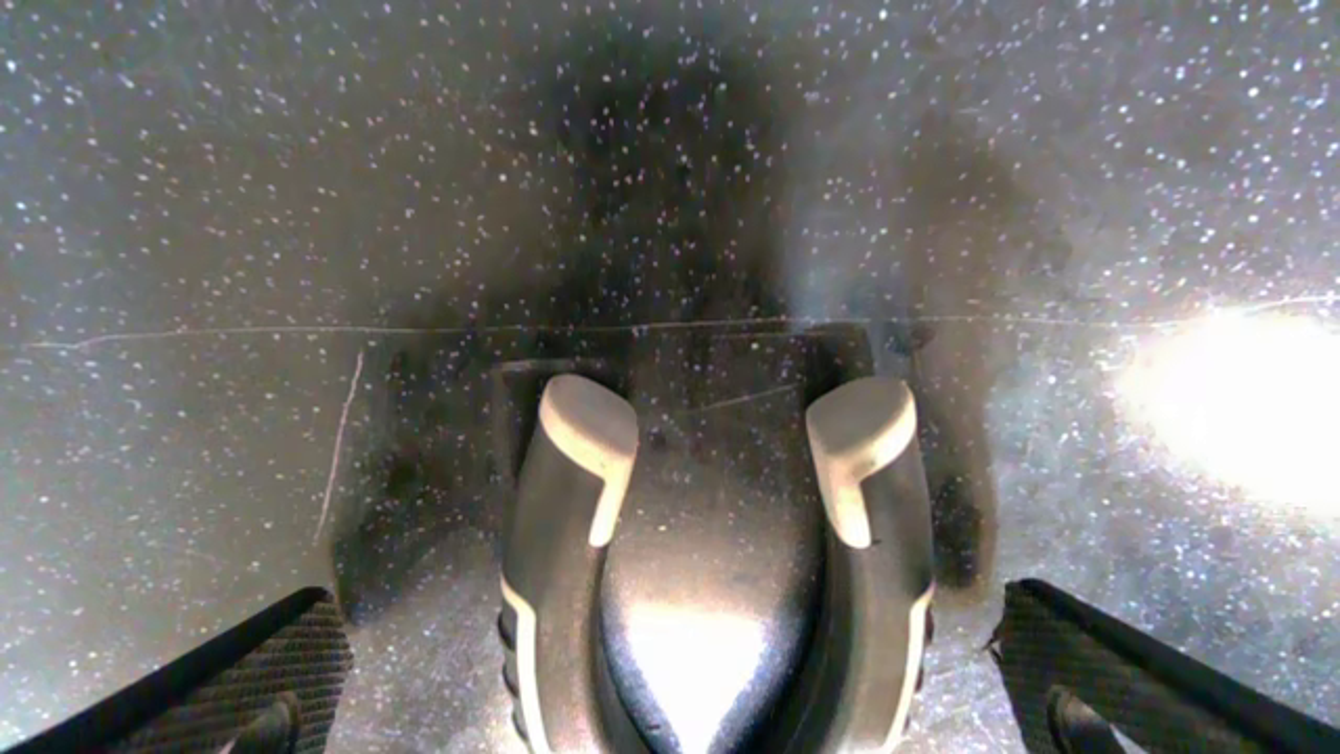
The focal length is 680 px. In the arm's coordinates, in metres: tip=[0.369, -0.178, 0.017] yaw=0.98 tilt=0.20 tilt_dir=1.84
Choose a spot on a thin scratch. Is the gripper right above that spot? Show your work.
Thin scratch: pixel (231, 329)
Going straight down, the gripper lands at: (655, 609)
Error right in the image ~ -0.053 m
Error up in the image ~ 0.044 m
Image right, in the arm's axes = (cos(yaw), sin(yaw)) = (cos(0.98), sin(0.98)) = (0.557, 0.830)
Image up, in the arm's axes = (-sin(yaw), cos(yaw)) = (-0.830, 0.557)
Move = error right * image right + error up * image up = -0.053 * (0.557, 0.830) + 0.044 * (-0.830, 0.557) = (-0.066, -0.019) m
Goal = tip + move = (0.369, -0.178) + (-0.066, -0.019) = (0.303, -0.197) m
Distance to move = sqrt((-0.066)**2 + (-0.019)**2) = 0.069 m
Lined up (within 0.02 m)? 0.069 >= 0.02, so no
